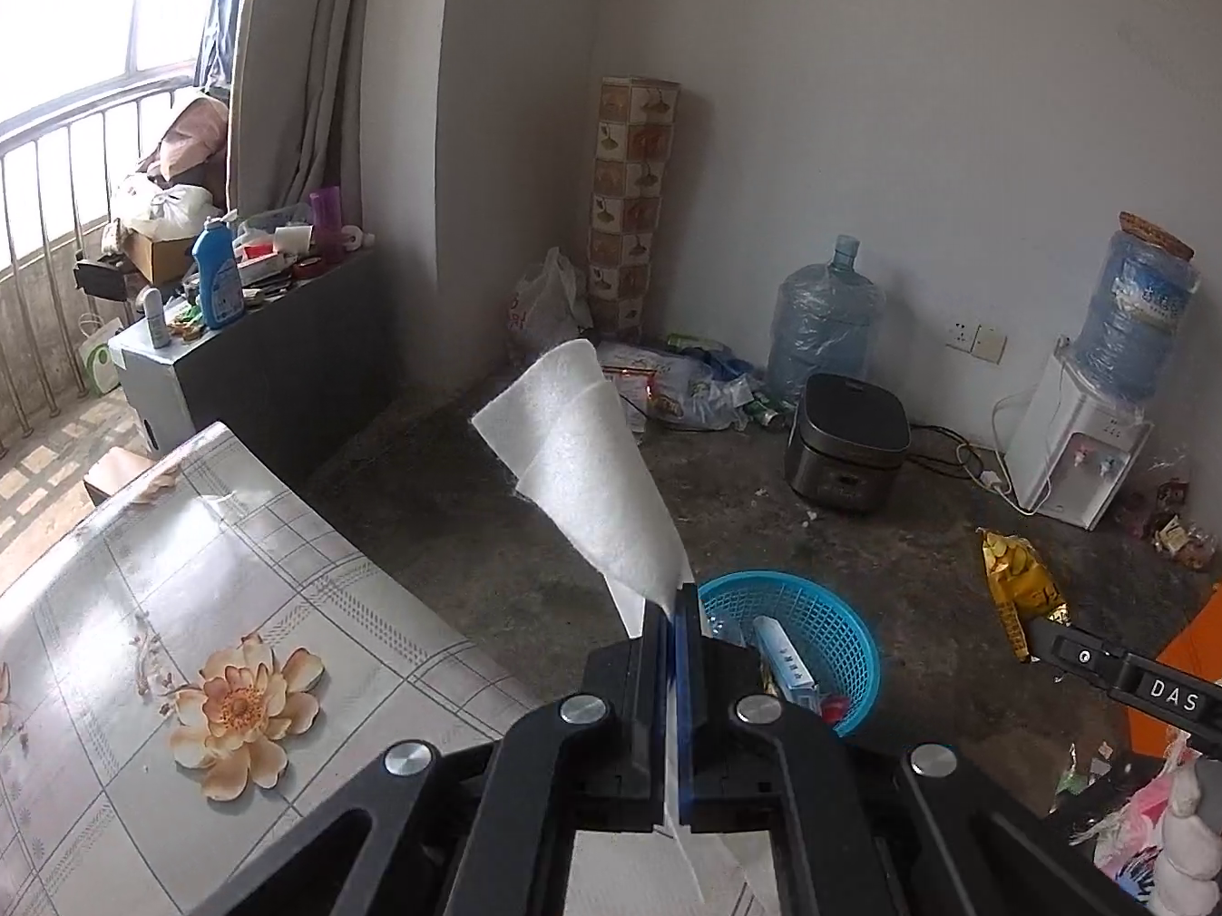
How wide should I open the fingers to get around the dark grey rice cooker at <848, 447>? 0.232 m
Which one is closer up, the basket at <823, 627> or the yellow snack packet at <1020, 586>? the yellow snack packet
